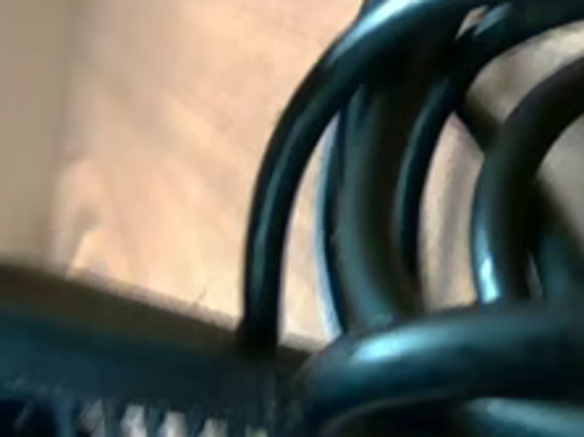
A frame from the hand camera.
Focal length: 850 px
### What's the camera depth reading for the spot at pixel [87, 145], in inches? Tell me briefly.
Along the camera's viewing axis, the spot at pixel [87, 145] is 23.4 inches out.

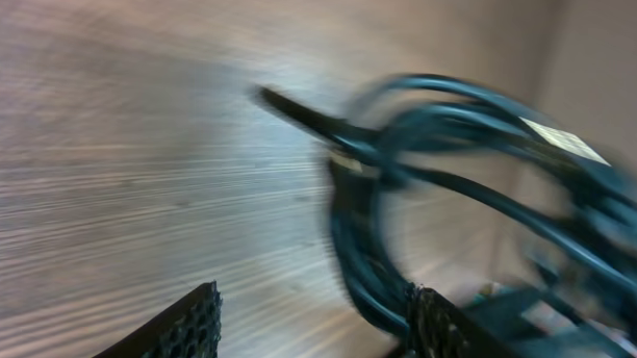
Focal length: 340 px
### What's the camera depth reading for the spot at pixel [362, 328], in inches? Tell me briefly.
Along the camera's viewing axis, the spot at pixel [362, 328] is 15.3 inches out.

